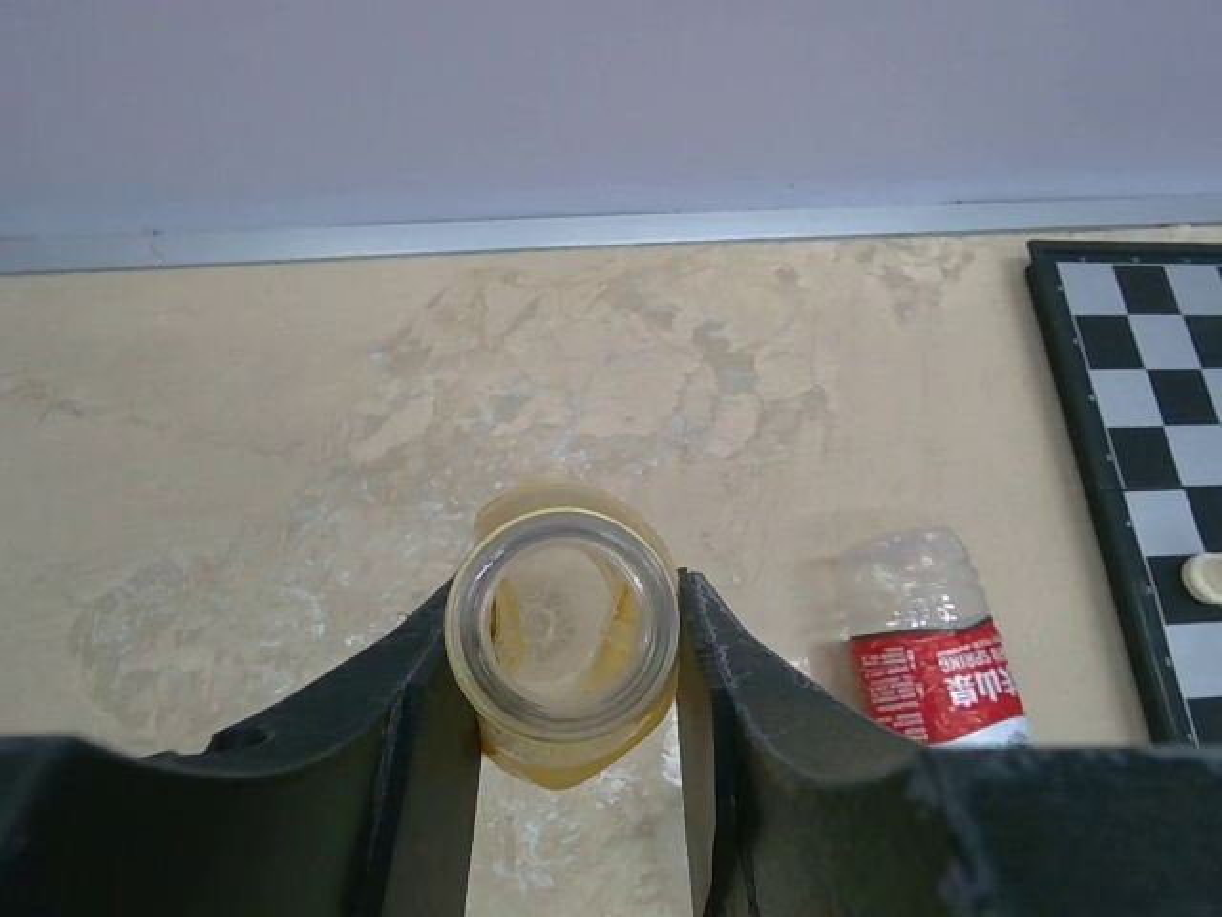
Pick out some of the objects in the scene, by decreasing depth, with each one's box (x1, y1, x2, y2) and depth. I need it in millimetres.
black and white checkerboard: [1027, 243, 1222, 743]; 429 mm
plastic bottle with red label: [840, 527, 1029, 747]; 315 mm

